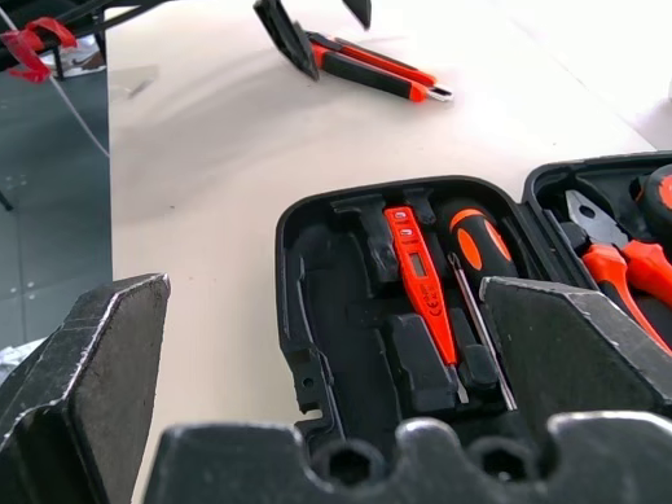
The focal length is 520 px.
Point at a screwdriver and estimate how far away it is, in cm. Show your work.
Position in the image: (482, 252)
Edge pixels: (456, 253), (497, 231)
Size in pixels = sqrt((497 - 456)^2 + (253 - 231)^2) = 47 px
Real size ≈ 2.4 cm
Distance = focal length * real size / size in pixels = 520 * 2.4 / 47 = 26.6 cm
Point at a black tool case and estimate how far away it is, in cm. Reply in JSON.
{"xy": [355, 353], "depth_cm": 25.5}
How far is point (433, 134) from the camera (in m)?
0.362
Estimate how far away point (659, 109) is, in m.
0.370
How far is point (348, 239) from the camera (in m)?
0.298
